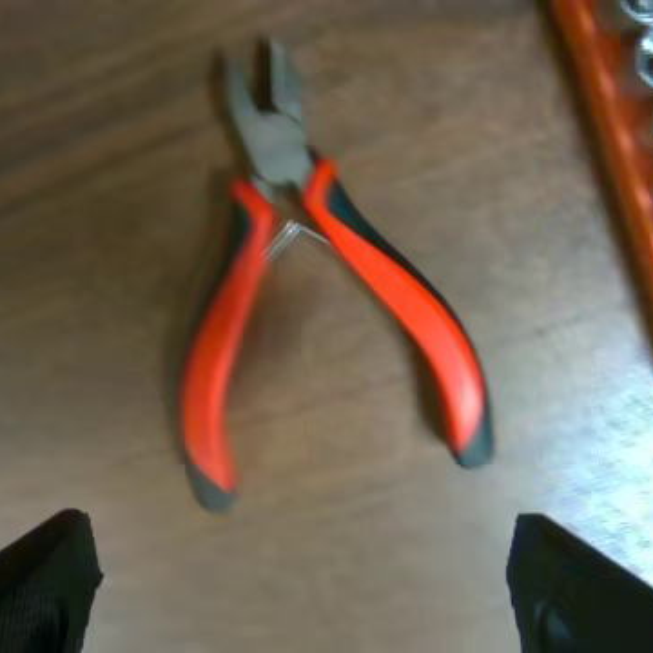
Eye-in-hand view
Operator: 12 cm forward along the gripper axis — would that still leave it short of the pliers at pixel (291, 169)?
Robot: no
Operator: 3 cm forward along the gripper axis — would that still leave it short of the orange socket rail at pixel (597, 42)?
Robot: yes
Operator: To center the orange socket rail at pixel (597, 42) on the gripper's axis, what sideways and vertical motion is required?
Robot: right by 6.4 cm, up by 7.4 cm
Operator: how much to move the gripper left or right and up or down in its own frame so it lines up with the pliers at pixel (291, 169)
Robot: left by 0.1 cm, up by 4.7 cm
